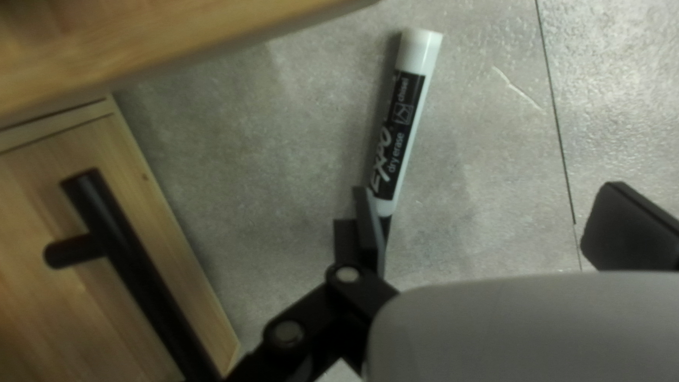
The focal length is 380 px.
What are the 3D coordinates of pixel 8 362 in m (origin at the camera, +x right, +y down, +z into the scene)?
(-0.101, 0.052, 0.118)

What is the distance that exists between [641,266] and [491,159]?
0.097 metres

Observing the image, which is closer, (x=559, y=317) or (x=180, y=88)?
(x=559, y=317)

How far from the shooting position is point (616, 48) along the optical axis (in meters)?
0.191

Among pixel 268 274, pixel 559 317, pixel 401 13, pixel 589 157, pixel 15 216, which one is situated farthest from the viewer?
pixel 268 274

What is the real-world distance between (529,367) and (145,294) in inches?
4.94

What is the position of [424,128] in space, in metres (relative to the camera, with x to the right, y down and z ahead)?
(0.045, -0.033, 0.208)

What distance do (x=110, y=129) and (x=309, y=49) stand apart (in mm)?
105

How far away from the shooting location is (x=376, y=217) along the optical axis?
13.1 cm

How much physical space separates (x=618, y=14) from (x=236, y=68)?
185 millimetres

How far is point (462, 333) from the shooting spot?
7.4 cm

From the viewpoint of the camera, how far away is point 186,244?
0.226 m

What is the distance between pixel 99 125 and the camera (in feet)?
0.606

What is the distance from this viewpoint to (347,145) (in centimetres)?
21.2

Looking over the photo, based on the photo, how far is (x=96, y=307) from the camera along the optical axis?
0.496ft

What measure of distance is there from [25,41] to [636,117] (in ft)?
0.848

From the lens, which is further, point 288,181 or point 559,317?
point 288,181

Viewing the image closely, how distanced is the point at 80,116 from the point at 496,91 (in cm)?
19.7

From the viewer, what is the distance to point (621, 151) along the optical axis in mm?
210

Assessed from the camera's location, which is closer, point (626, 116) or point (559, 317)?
point (559, 317)

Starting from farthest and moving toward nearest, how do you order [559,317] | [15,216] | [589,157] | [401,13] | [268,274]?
1. [268,274]
2. [589,157]
3. [401,13]
4. [15,216]
5. [559,317]

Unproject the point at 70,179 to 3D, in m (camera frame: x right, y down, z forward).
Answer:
(-0.086, -0.004, 0.125)

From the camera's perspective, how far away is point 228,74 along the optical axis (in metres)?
0.200
